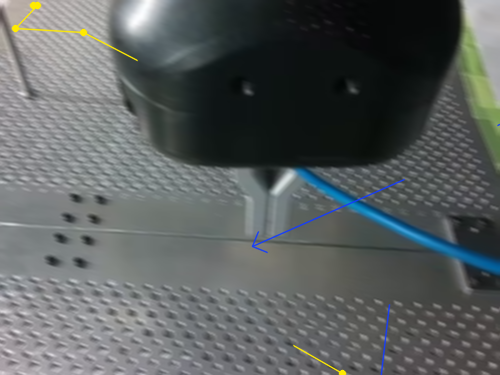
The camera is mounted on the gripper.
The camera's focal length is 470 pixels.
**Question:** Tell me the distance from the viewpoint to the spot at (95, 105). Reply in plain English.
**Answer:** Measured from the camera, the spot at (95, 105) is 689 millimeters away.

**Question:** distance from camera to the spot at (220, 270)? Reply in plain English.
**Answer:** The camera is separated from the spot at (220, 270) by 511 millimeters.

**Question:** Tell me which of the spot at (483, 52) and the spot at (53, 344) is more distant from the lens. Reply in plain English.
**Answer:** For the spot at (483, 52) versus the spot at (53, 344), the deeper object is the spot at (483, 52).

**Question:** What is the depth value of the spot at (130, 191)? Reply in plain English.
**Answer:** The distance from the camera to the spot at (130, 191) is 582 millimeters.

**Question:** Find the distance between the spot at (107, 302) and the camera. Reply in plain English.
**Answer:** From where the picture was taken, the spot at (107, 302) is about 483 millimeters away.

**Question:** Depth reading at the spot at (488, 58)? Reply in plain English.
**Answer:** The estimated depth of the spot at (488, 58) from the camera is 820 millimeters.

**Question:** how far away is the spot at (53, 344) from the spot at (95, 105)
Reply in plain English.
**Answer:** As the crow flies, the spot at (95, 105) to the spot at (53, 344) is 365 millimeters.

